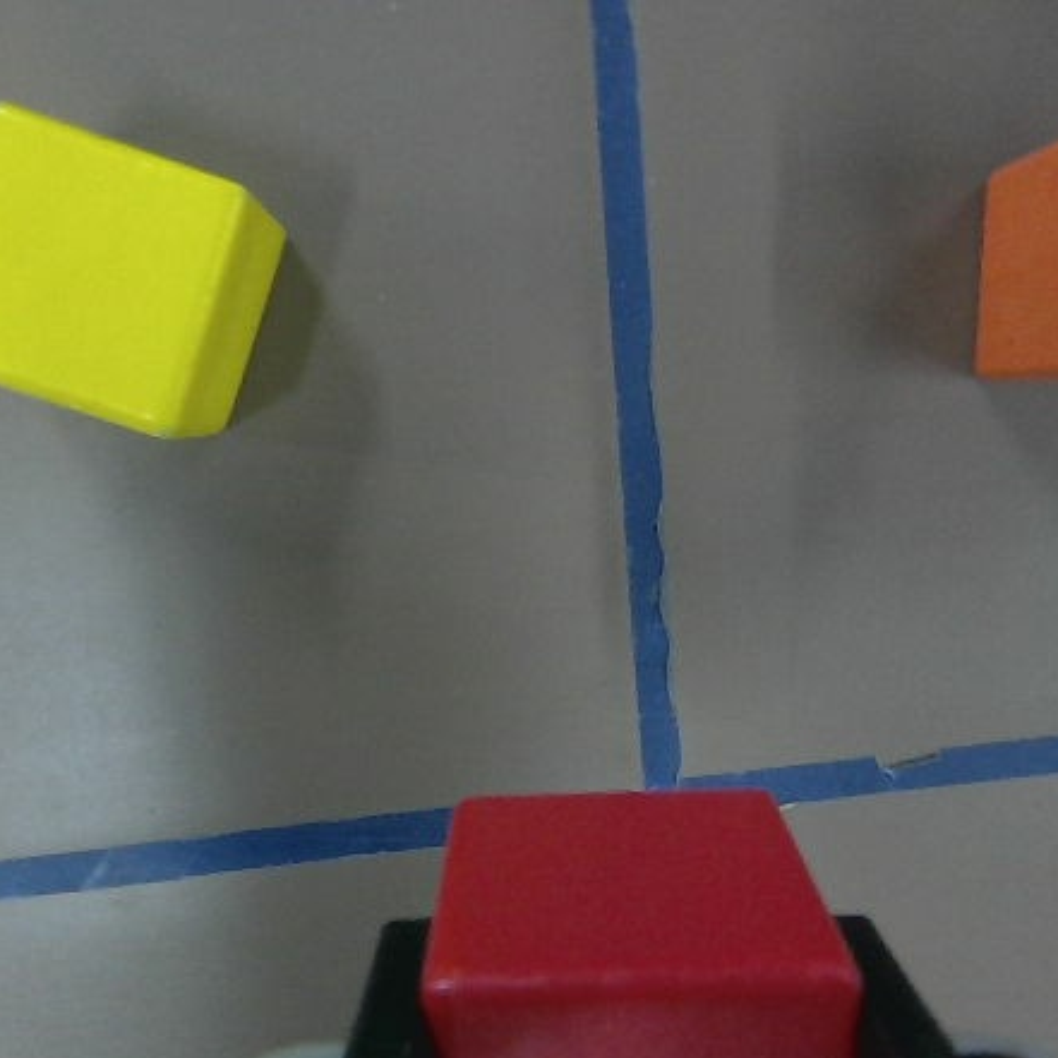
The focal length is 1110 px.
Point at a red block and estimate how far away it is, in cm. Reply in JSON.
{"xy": [644, 982], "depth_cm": 12.7}
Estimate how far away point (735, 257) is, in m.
0.260
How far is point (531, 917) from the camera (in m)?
0.139
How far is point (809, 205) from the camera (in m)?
0.259
